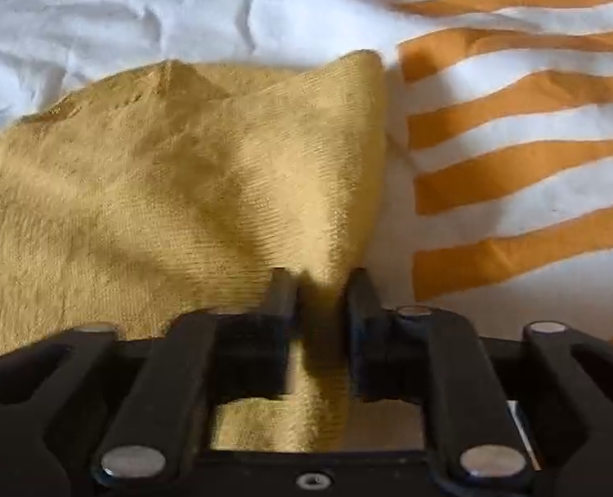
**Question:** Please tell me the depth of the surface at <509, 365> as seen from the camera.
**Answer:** 8.8 centimetres

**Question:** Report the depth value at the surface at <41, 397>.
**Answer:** 7.1 centimetres

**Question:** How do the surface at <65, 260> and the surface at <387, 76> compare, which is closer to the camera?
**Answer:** the surface at <65, 260>

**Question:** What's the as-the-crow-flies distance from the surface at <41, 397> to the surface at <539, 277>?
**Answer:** 11.4 centimetres

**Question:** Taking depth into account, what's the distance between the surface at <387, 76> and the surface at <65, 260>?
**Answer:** 11.6 centimetres

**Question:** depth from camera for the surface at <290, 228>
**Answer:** 15.9 centimetres

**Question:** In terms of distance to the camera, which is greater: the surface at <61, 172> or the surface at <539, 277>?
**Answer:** the surface at <61, 172>

